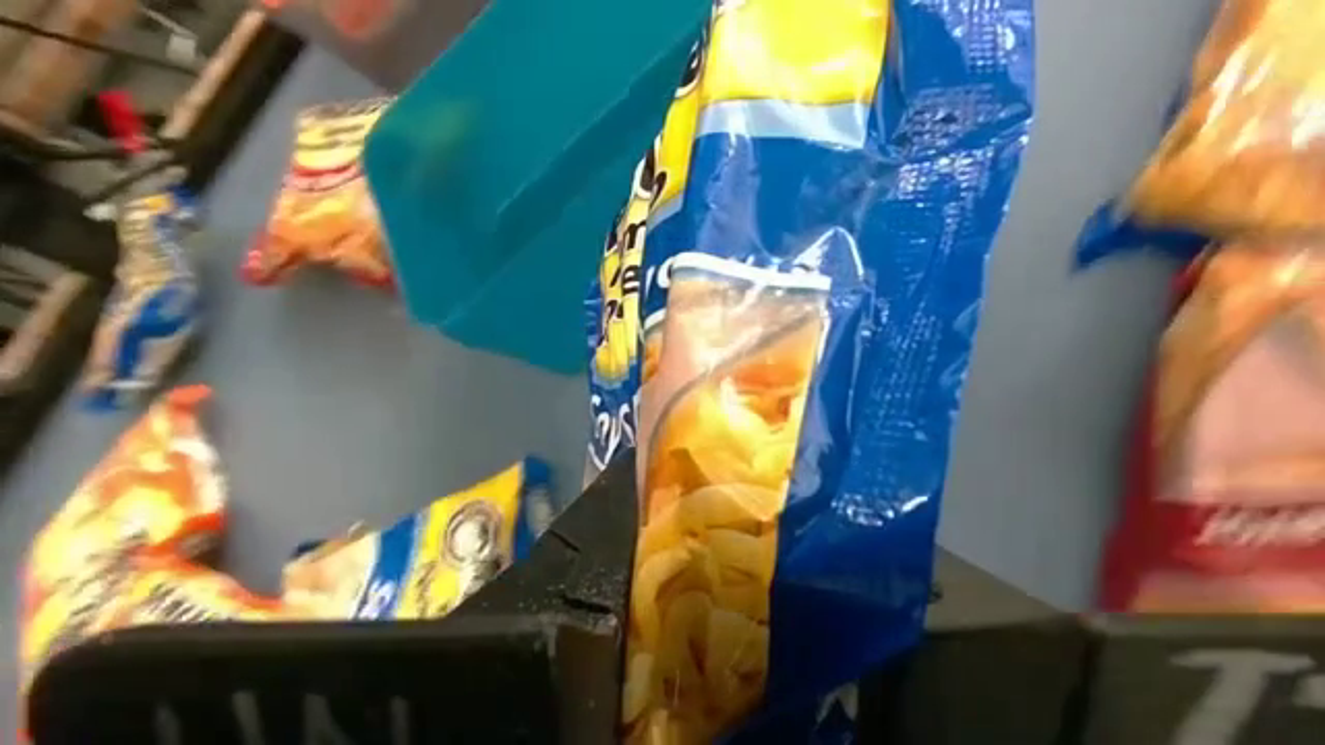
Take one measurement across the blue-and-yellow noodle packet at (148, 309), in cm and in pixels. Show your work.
True size ≈ 13.1 cm
Opposite edges: (129, 397), (174, 191)
Size in the image = √((174 - 129)² + (397 - 191)²) = 211 px
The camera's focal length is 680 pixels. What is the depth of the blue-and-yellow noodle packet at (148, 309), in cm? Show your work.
Distance from the camera = focal length · true size / size in the image = 680 · 13.1 / 211 = 42.2 cm
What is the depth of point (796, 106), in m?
0.067
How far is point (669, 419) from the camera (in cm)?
6.5
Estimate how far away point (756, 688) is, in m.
0.063
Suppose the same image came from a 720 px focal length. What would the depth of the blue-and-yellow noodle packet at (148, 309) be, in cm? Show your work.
Distance from the camera = focal length · true size / size in the image = 720 · 13.1 / 211 = 44.7 cm
